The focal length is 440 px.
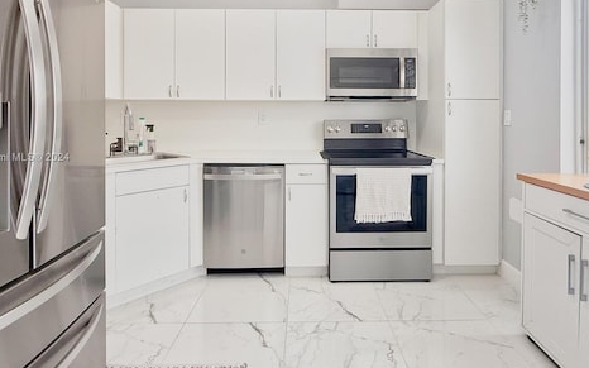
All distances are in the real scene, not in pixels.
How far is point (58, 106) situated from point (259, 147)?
8.29ft

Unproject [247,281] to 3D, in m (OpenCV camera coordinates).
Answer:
(-0.34, 0.70, 3.27)

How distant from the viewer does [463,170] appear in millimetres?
3187

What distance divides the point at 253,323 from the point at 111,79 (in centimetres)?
206

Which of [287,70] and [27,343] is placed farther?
[287,70]

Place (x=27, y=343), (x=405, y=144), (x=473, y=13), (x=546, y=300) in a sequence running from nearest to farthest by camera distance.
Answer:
(x=27, y=343)
(x=546, y=300)
(x=473, y=13)
(x=405, y=144)

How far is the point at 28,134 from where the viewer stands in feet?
4.18

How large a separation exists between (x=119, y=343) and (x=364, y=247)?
1.69 meters

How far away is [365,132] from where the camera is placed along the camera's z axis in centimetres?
370

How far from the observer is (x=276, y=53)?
3458mm

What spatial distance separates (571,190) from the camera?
5.91 feet

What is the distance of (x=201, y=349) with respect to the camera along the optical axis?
2272 millimetres

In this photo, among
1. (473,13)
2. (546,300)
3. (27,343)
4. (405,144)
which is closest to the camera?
(27,343)

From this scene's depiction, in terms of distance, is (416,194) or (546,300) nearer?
(546,300)

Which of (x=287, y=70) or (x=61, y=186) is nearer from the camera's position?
(x=61, y=186)

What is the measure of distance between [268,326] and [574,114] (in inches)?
83.5

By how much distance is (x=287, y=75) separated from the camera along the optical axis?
348 centimetres

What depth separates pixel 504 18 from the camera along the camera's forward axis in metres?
3.05

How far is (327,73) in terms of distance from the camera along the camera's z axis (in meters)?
3.43

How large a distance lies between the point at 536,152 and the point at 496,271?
103cm

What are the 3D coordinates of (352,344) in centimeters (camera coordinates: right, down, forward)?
(30, 82, 229)

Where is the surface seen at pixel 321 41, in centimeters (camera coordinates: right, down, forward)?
(22, -114, 344)

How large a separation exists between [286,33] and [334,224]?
155 centimetres
